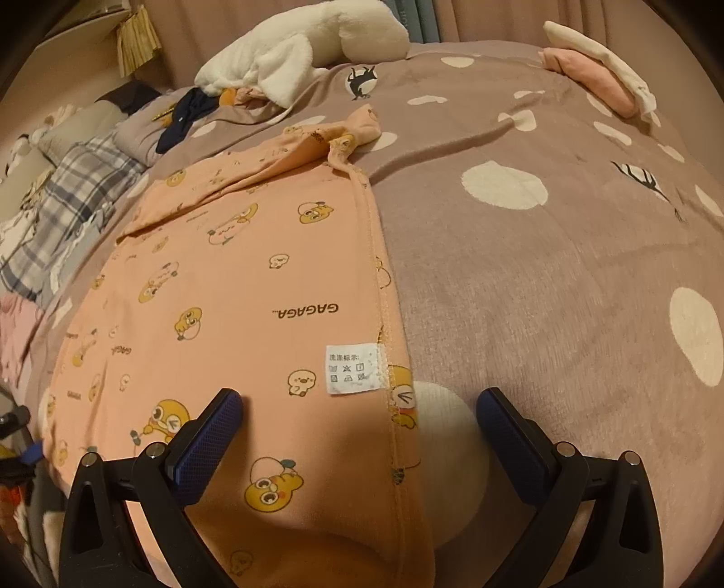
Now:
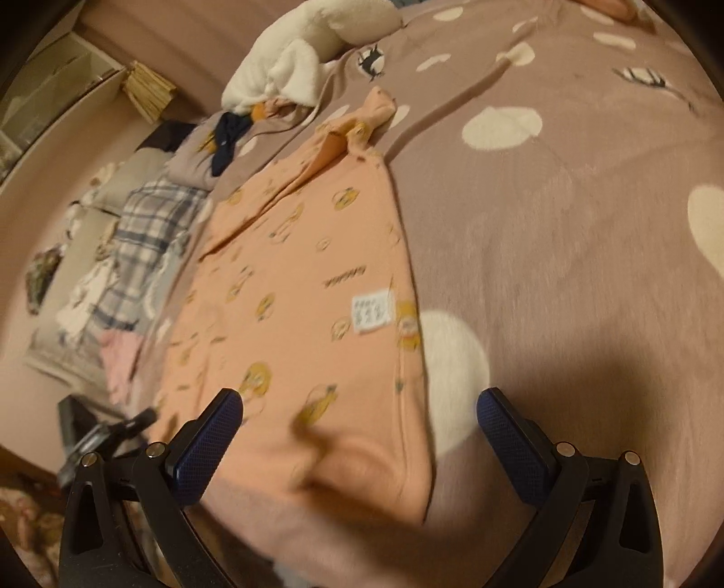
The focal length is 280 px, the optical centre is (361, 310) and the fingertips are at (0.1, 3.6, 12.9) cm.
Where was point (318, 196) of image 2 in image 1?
[277, 201]
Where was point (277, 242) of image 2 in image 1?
[215, 243]
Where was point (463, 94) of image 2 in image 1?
[465, 140]
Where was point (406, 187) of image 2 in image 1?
[393, 219]
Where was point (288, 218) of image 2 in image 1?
[235, 217]
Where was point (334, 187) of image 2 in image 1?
[300, 196]
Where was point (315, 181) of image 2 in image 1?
[275, 183]
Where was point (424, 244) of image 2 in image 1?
[418, 294]
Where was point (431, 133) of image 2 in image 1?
[424, 168]
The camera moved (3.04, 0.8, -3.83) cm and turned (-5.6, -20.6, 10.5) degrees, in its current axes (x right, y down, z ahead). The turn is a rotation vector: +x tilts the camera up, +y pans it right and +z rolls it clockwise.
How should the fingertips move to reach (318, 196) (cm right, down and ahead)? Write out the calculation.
Match in image 1: (277, 201)
Lens distortion: too large to triangulate
Depth: about 22.8 cm
Right of the camera: about -3.7 cm
Down from the camera: about -10.0 cm
Offset = (right, down, depth) - fingertips = (-3.7, -10.0, 22.8) - (0.1, 3.6, 12.9) = (-3.8, -13.6, 9.9) cm
Is that point where the fingertips would close? no
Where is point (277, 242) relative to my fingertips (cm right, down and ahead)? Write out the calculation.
Match in image 1: (215, 243)
Lens distortion: too large to triangulate
Depth: about 24.3 cm
Right of the camera: about -7.7 cm
Down from the camera: about -6.2 cm
Offset = (right, down, depth) - fingertips = (-7.7, -6.2, 24.3) - (0.1, 3.6, 12.9) = (-7.8, -9.8, 11.4) cm
Is that point where the fingertips would close? no
